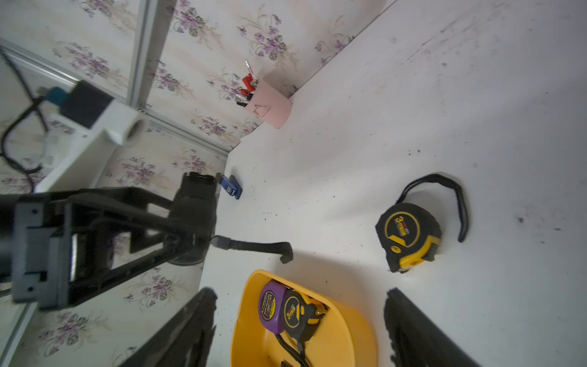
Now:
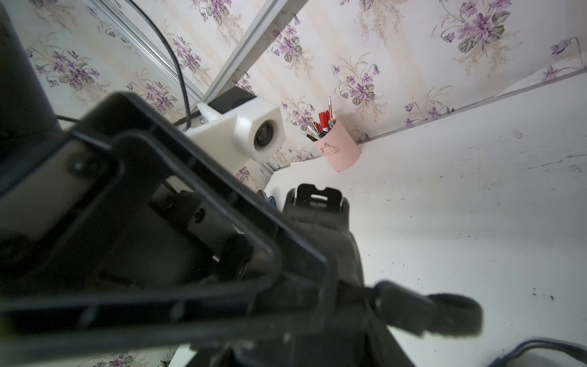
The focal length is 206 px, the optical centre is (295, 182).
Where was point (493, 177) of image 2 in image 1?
[381, 81]
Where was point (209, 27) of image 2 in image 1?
[100, 23]
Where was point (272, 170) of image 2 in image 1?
[226, 152]
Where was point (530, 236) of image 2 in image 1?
[405, 115]
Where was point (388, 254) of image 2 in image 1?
[323, 175]
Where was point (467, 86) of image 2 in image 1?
[355, 11]
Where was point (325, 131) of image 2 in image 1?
[252, 94]
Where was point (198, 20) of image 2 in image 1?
[85, 19]
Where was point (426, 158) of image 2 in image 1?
[338, 87]
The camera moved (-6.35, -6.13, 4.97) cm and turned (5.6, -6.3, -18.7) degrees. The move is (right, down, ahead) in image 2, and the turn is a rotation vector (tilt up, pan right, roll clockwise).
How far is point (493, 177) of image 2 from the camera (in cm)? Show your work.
Same point in image 1: (381, 81)
Lens distortion: small, but non-square pixels can throw off triangulation
Depth by eye ≈ 30.8 cm
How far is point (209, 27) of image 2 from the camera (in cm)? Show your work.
Same point in image 1: (100, 23)
Lens distortion: small, but non-square pixels can throw off triangulation
Depth by eye ≈ 56.9 cm
